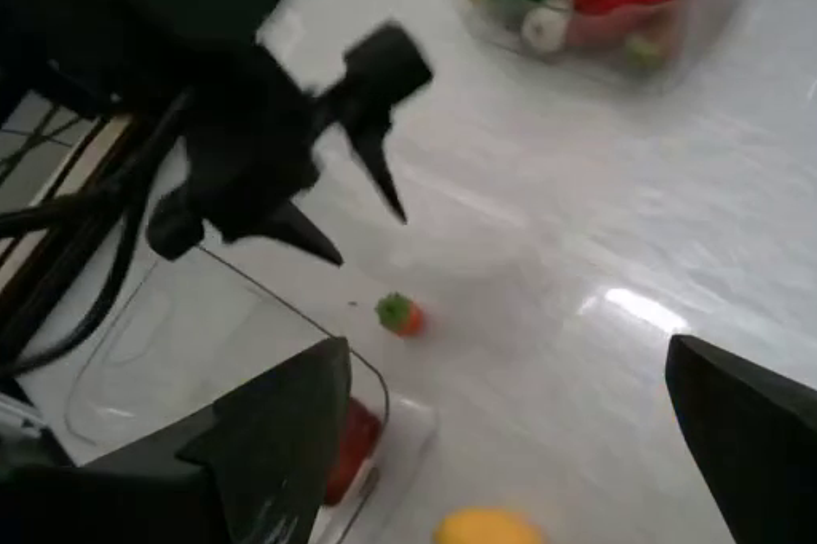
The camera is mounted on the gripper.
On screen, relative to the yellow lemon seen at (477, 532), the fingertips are higher.
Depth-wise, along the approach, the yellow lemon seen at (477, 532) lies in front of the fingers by 15.6 cm.
